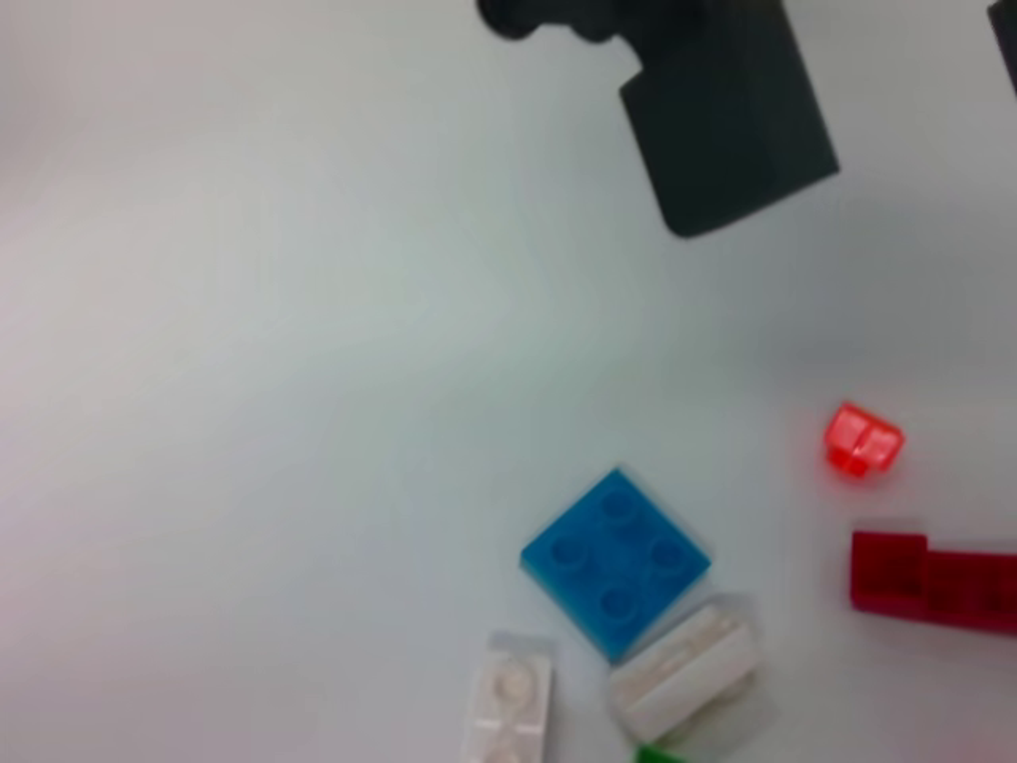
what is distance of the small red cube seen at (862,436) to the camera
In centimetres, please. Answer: About 23 cm from the camera.
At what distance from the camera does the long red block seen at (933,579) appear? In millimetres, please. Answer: It's roughly 215 mm from the lens.
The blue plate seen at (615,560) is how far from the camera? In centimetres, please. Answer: It's 22 cm away.
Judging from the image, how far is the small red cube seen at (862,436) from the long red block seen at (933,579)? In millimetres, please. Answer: About 35 mm.
